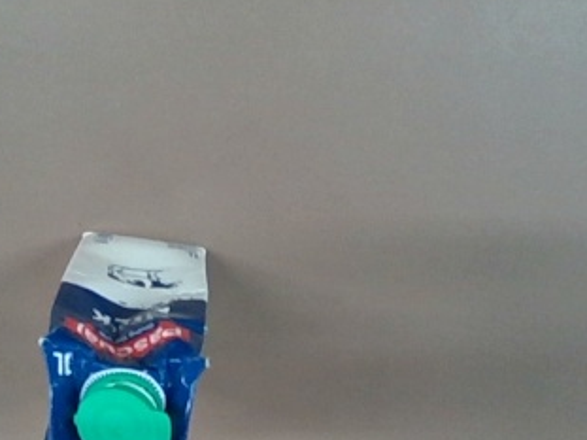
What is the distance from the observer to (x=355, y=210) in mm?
448

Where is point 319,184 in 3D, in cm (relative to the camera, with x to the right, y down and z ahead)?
(1.4, -2.0, 44.2)

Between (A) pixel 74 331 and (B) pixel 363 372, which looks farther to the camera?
(B) pixel 363 372

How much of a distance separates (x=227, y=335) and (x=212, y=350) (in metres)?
0.01

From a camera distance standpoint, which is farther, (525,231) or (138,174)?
(525,231)

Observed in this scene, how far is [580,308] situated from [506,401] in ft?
0.24

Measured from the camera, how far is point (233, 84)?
0.42 m

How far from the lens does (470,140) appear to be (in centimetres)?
45.0

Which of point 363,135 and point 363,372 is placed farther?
point 363,372

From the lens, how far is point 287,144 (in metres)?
0.43

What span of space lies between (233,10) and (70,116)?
109 millimetres

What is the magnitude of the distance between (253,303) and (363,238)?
0.251 feet

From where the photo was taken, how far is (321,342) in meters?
0.46

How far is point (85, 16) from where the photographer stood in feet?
1.32

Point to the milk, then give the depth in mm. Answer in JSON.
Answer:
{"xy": [117, 397], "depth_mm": 248}

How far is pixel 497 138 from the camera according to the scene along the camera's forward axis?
45.2 cm

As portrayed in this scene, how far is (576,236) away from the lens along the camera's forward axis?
472 millimetres

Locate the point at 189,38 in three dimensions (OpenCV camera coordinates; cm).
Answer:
(-5.9, -10.1, 41.5)
